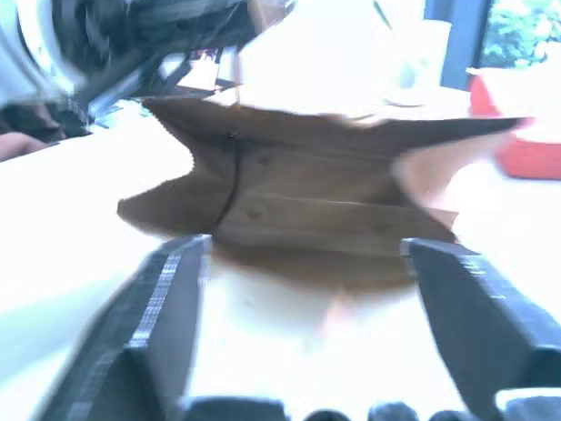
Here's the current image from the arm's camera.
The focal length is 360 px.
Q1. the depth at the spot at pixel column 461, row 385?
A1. 7.6 centimetres

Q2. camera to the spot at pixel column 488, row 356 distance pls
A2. 6.9 centimetres

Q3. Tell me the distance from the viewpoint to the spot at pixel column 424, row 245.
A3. 9.8 centimetres

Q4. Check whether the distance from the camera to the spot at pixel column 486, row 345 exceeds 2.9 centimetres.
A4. yes

